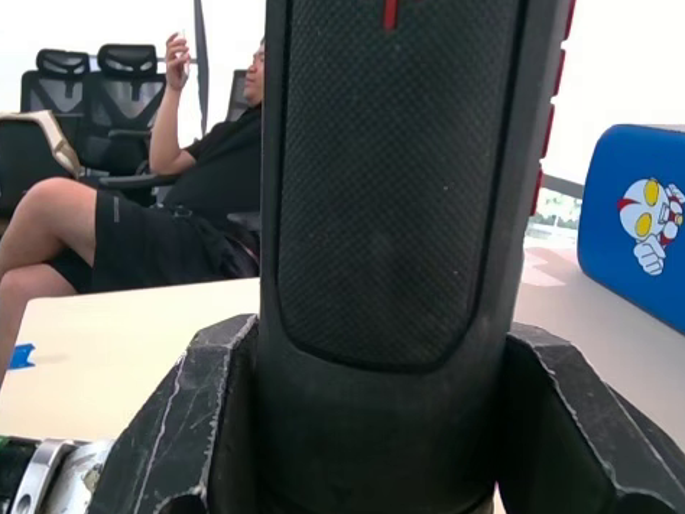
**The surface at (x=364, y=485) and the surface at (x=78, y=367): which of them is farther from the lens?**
the surface at (x=78, y=367)

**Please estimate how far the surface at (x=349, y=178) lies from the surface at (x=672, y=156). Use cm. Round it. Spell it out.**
sixty-two centimetres

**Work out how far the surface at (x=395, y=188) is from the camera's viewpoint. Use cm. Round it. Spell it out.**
six centimetres

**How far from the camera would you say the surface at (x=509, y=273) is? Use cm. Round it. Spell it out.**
seven centimetres

